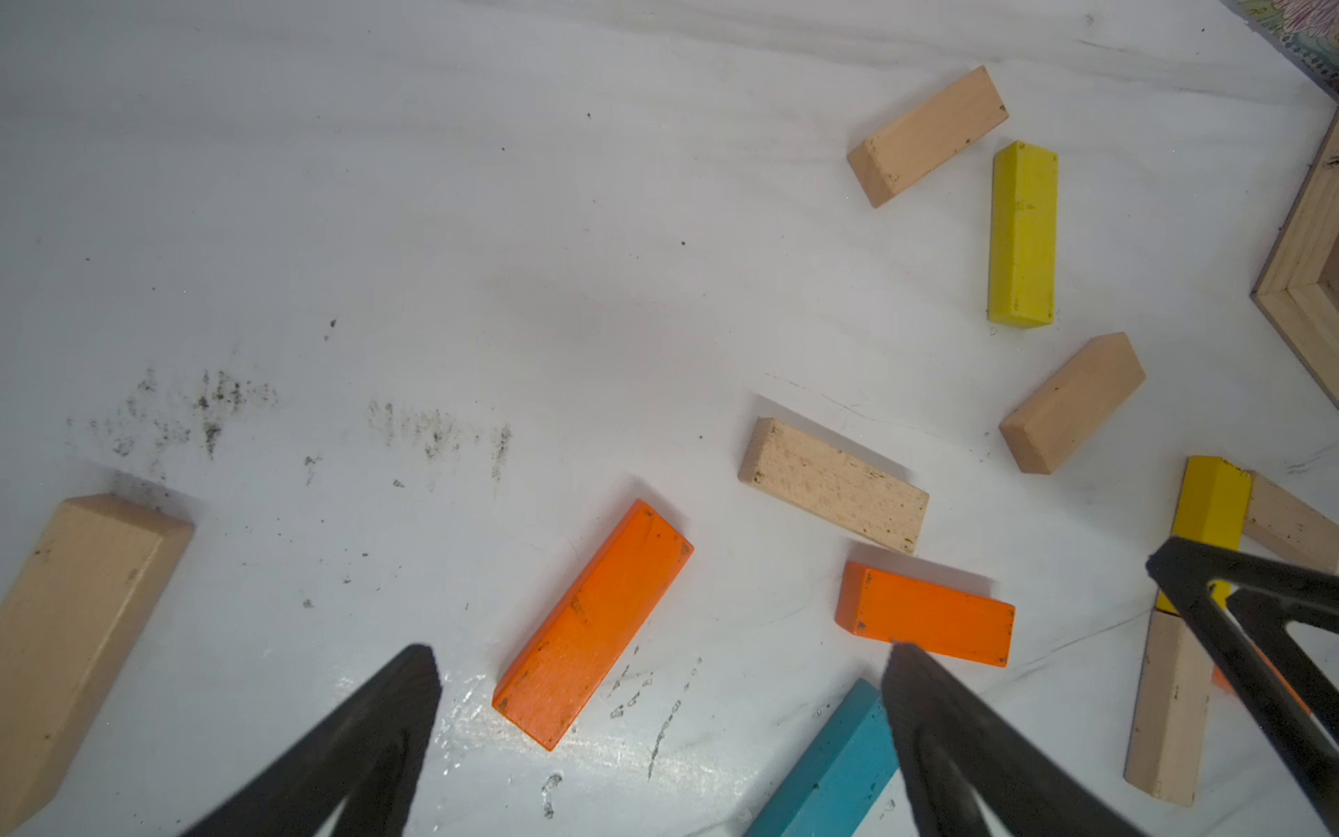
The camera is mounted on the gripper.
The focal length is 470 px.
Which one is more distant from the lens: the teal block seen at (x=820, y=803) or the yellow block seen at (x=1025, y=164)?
the yellow block
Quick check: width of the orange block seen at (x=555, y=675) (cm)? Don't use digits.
three centimetres
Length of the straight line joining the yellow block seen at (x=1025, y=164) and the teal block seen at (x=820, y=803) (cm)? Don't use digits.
thirty-one centimetres
